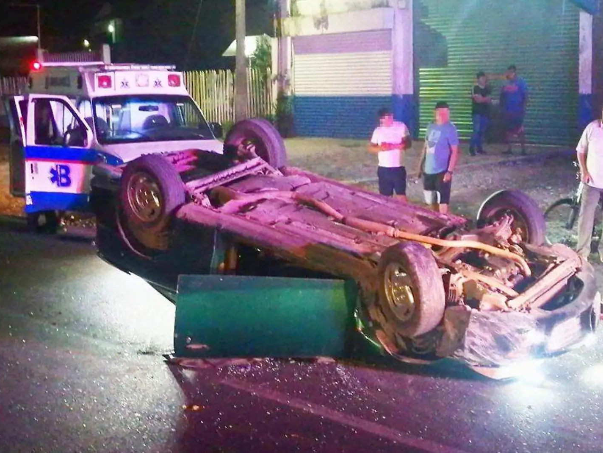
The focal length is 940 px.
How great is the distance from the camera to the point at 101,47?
123ft

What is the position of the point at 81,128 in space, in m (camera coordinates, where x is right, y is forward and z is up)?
(-2.63, 11.27, 1.17)

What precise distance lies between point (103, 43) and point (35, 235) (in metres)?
30.0

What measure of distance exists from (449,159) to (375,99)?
12.9 meters

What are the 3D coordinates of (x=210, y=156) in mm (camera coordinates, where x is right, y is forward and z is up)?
(-856, 8843, 653)

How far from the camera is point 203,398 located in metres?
6.14

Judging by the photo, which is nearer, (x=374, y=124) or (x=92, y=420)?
(x=92, y=420)

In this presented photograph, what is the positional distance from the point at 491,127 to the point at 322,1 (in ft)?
19.7

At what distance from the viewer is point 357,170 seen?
57.1 feet

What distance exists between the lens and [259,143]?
362 inches

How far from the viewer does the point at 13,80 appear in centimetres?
3420

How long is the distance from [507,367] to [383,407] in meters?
0.92

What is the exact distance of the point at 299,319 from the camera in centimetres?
638

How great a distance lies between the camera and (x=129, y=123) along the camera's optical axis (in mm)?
11704

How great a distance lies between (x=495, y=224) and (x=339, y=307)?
5.10ft

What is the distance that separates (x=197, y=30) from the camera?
3465cm

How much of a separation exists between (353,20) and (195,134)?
41.8ft

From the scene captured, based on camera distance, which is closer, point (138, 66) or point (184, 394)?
point (184, 394)

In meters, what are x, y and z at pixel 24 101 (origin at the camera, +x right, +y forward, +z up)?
(-3.47, 11.79, 1.57)

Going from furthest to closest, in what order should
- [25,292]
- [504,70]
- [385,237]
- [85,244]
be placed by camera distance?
1. [504,70]
2. [85,244]
3. [25,292]
4. [385,237]

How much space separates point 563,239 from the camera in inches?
430

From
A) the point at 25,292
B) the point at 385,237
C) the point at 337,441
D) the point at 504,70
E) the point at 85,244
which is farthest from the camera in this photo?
the point at 504,70

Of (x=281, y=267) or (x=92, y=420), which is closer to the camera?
(x=92, y=420)
